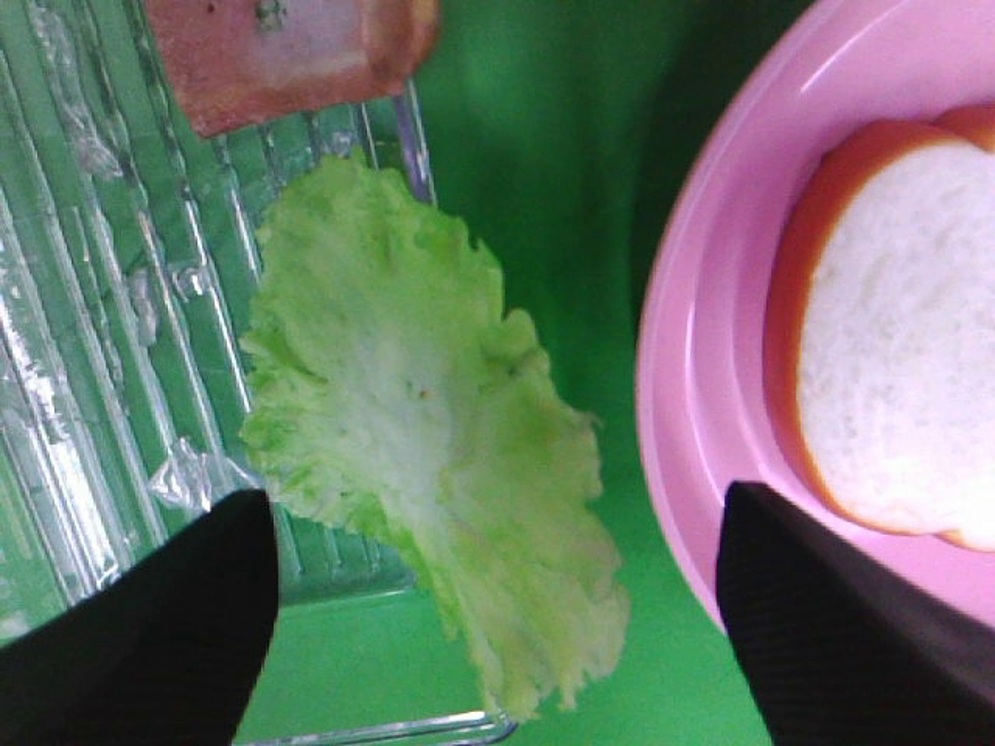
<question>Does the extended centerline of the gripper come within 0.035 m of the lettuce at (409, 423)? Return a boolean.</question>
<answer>True</answer>
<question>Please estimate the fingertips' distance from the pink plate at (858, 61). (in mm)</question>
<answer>Roughly 124 mm.</answer>
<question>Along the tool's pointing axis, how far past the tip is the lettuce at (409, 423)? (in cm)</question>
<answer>Roughly 3.9 cm.</answer>
